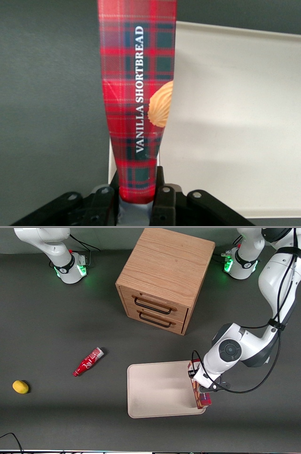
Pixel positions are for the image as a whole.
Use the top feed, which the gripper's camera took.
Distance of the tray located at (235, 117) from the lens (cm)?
26.7 cm
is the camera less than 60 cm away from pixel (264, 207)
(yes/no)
yes
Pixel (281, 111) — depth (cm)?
27.5 cm
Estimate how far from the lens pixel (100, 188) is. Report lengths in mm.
119 mm
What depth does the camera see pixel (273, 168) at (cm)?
28.3 cm
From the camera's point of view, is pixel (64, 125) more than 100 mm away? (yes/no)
yes
